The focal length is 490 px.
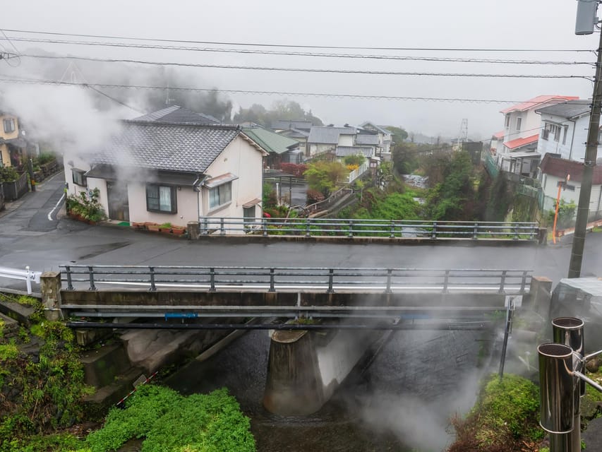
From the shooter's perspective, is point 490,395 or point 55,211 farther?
point 55,211

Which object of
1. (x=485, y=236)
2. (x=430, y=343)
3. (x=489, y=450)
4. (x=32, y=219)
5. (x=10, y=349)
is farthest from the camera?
(x=485, y=236)

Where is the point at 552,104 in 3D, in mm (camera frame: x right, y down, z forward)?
(21632, -10484, 42236)

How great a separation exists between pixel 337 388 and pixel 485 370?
468 cm

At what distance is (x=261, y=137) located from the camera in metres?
41.2

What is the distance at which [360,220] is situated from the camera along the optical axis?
1828 centimetres

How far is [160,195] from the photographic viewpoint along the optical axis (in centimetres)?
2171

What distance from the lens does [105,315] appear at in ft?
44.7

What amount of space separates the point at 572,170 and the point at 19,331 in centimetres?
2928

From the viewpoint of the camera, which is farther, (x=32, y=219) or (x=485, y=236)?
(x=485, y=236)

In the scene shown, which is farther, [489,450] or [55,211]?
[55,211]

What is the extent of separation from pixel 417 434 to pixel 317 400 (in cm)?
305

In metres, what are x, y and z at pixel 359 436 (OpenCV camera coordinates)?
(1.65, 5.92, 13.82)

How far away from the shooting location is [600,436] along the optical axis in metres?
9.18

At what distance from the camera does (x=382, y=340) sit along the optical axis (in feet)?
63.3

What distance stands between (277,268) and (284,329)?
2108mm

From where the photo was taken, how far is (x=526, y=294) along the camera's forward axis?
13.7 meters

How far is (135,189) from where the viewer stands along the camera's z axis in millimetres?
22001

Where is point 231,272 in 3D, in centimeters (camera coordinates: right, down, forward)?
(-217, 145, 1543)

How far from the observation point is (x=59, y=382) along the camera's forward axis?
13002 mm

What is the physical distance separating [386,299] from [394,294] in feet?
0.84

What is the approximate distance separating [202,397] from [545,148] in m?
34.3

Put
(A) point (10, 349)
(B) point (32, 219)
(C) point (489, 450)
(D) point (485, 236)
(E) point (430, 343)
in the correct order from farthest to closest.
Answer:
(D) point (485, 236), (B) point (32, 219), (E) point (430, 343), (A) point (10, 349), (C) point (489, 450)
